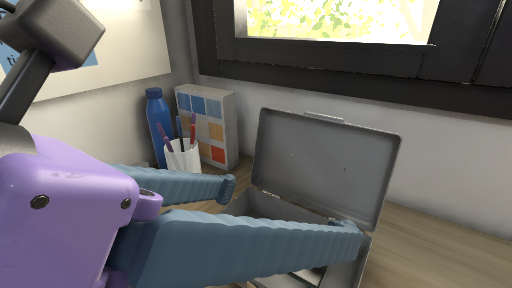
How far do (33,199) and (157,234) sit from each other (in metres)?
0.043

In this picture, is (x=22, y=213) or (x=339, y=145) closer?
(x=22, y=213)

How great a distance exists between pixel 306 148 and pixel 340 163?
0.068m

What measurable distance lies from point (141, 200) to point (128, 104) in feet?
1.874

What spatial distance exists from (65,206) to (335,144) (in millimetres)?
418

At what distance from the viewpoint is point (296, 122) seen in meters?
0.475

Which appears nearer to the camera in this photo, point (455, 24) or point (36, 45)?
point (36, 45)

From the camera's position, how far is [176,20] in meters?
0.650

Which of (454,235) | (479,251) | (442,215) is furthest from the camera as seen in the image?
(442,215)

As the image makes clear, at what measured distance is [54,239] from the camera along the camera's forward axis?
74mm

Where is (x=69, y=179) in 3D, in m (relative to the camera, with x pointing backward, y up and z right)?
(-0.076, -0.011, -0.057)

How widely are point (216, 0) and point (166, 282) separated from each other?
0.601 metres

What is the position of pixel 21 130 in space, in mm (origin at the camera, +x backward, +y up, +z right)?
(-85, 5, -82)

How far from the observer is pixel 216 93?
1.960 feet

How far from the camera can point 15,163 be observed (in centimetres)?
6.9

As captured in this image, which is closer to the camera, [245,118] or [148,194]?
[148,194]

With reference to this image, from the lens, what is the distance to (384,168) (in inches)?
15.87

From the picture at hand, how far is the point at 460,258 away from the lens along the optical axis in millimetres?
424

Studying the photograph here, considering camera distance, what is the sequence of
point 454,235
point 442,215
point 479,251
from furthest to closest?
point 442,215 > point 454,235 > point 479,251

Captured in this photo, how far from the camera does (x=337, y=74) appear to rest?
493 mm

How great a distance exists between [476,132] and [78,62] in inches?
21.86

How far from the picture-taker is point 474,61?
14.26 inches

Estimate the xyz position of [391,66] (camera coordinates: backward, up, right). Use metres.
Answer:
(-0.423, 0.133, 0.233)
